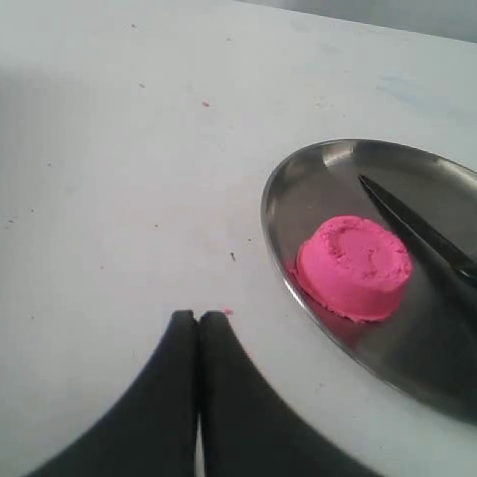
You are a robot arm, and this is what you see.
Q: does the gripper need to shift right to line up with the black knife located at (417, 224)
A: Yes
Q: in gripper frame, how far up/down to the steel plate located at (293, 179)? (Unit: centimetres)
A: Down: 3.9 cm
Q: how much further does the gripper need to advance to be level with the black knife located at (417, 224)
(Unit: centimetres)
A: About 26.6 cm
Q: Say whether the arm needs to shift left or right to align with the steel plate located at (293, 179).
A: Right
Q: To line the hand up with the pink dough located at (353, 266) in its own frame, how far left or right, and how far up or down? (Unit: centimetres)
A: Right: 9.7 cm, down: 6.3 cm
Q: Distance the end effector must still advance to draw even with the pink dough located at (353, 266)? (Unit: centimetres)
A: About 17.2 cm
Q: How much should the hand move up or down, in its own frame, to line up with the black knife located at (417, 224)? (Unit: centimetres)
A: Down: 7.2 cm
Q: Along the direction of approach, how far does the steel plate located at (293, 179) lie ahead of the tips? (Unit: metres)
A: About 0.282 m
